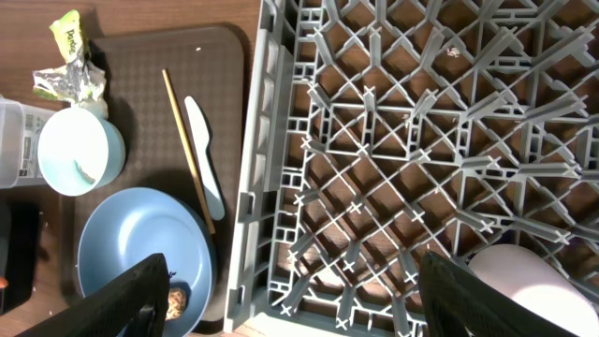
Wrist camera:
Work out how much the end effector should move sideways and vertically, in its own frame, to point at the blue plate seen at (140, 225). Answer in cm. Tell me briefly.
It's 22.5 centimetres to the left and 18.4 centimetres down.
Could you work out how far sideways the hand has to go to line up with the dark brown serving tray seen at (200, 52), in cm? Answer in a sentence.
The left/right gap between the gripper fingers and the dark brown serving tray seen at (200, 52) measures 13.6 centimetres to the left.
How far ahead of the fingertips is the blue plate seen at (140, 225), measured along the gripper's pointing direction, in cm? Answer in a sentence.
Counting only the direction the gripper points, the blue plate seen at (140, 225) is ahead of the jaw tips by 28.5 centimetres.
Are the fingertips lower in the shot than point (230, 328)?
No.
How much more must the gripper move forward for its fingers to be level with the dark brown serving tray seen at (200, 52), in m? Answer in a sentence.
The remaining forward travel before the fingers are even with the dark brown serving tray seen at (200, 52) is 0.376 metres.
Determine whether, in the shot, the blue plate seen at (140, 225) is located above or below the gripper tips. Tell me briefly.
The blue plate seen at (140, 225) appears above the gripper tips in the shot.
